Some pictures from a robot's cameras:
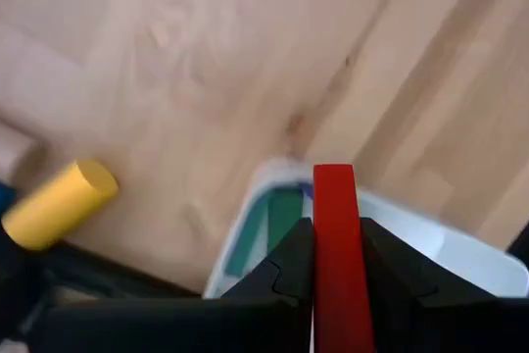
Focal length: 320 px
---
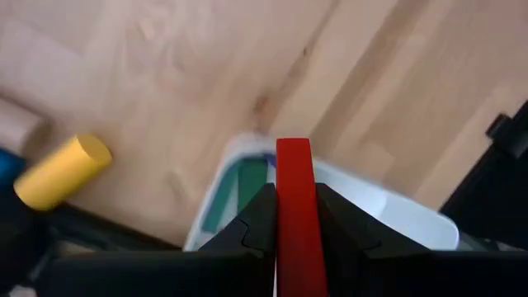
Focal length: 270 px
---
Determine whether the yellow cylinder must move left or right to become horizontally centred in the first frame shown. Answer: right
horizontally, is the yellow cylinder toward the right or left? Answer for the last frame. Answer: left
